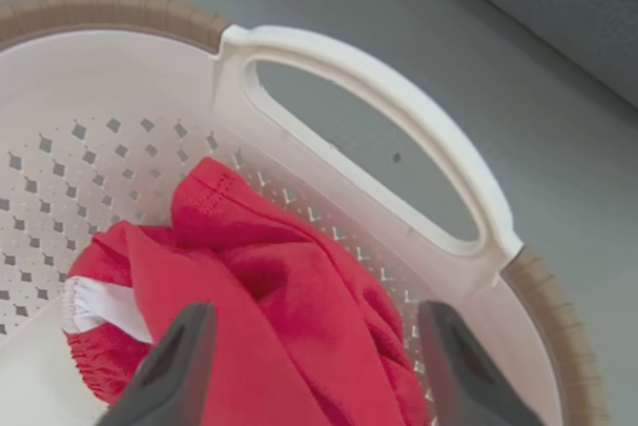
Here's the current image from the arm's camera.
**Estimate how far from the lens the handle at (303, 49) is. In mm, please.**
approx. 155 mm

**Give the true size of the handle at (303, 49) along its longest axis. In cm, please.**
approx. 10.9 cm

